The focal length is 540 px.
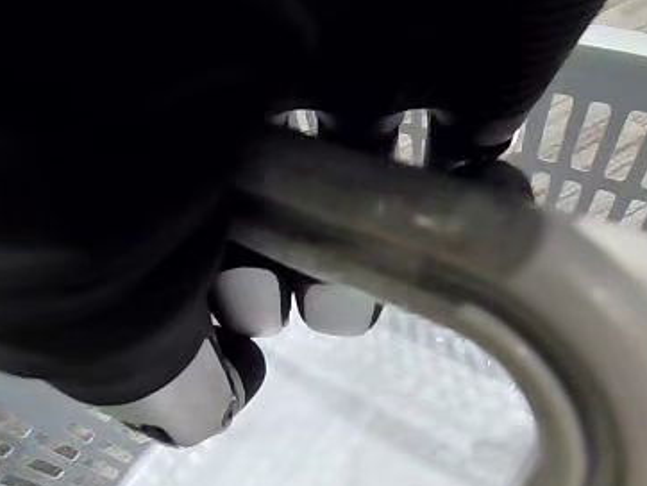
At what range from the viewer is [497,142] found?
0.10 metres

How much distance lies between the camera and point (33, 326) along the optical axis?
0.199 feet

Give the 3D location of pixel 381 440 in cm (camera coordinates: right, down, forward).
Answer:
(3.7, 12.2, 32.8)

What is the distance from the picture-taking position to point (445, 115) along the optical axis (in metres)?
0.09

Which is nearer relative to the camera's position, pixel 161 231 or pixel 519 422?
pixel 161 231

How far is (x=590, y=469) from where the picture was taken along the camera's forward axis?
0.06 m

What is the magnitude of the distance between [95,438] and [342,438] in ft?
0.51

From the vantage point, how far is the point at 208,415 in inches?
3.85

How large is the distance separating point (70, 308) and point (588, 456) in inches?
2.43

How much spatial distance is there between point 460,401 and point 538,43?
29.4 centimetres

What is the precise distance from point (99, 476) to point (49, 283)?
320 mm

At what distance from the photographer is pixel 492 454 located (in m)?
0.32

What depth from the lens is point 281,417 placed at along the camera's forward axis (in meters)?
0.35

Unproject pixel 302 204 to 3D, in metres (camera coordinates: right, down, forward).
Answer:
(-0.003, -0.004, 0.067)

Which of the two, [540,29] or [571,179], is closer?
[540,29]

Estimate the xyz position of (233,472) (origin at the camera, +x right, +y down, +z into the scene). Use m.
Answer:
(-0.058, 0.149, 0.329)

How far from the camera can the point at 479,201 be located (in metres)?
0.06

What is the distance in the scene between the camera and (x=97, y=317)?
0.06m

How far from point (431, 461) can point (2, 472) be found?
24.8 centimetres

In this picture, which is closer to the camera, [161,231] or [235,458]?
[161,231]
